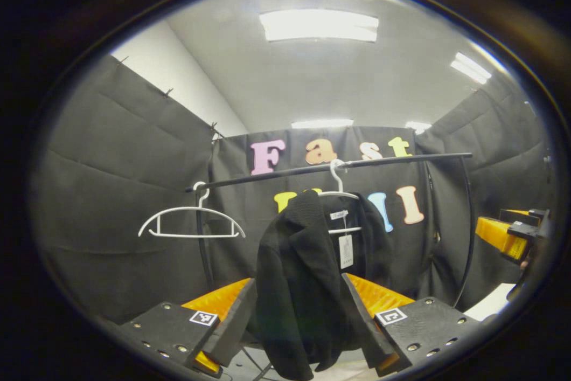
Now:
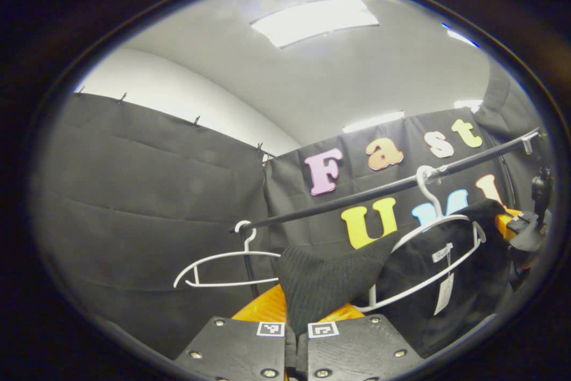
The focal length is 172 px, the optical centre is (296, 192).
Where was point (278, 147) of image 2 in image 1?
[229, 129]
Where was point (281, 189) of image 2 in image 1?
[225, 166]
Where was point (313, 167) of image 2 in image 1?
[257, 152]
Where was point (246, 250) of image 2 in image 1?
[200, 206]
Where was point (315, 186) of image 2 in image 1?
[256, 168]
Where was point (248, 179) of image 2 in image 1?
[197, 153]
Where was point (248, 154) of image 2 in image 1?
[201, 131]
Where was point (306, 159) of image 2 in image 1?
[253, 144]
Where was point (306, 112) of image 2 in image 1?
[265, 101]
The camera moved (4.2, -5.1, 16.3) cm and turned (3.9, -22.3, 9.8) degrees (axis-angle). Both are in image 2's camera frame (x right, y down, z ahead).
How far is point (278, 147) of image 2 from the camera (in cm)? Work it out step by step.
Match in image 1: (229, 129)
Lens distortion: too large to triangulate
Estimated depth: about 245.7 cm
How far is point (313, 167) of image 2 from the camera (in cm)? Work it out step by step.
Match in image 1: (257, 152)
Lens distortion: too large to triangulate
Estimated depth: about 128.5 cm
